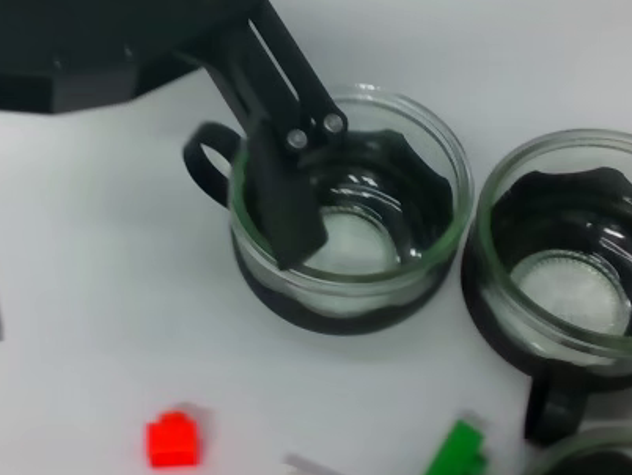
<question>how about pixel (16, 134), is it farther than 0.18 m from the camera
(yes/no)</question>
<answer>yes</answer>
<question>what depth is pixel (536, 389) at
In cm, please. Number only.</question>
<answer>29.3</answer>
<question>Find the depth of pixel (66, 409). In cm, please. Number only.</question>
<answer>30.1</answer>
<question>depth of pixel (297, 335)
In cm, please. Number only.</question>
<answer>31.7</answer>
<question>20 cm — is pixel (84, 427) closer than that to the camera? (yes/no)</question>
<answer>no</answer>
